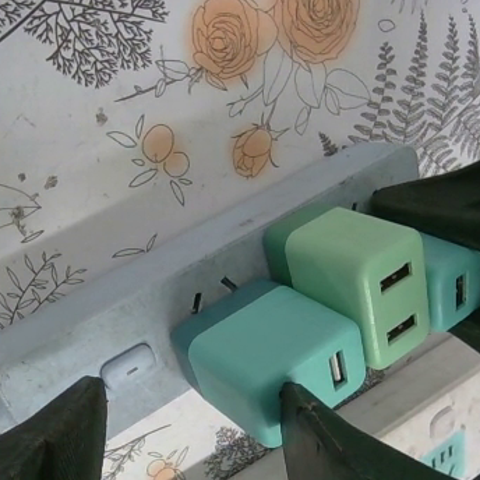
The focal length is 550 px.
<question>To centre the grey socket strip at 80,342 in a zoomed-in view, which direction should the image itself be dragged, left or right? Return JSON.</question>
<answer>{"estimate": "right"}</answer>
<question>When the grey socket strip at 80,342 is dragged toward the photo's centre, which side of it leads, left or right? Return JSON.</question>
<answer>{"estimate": "right"}</answer>
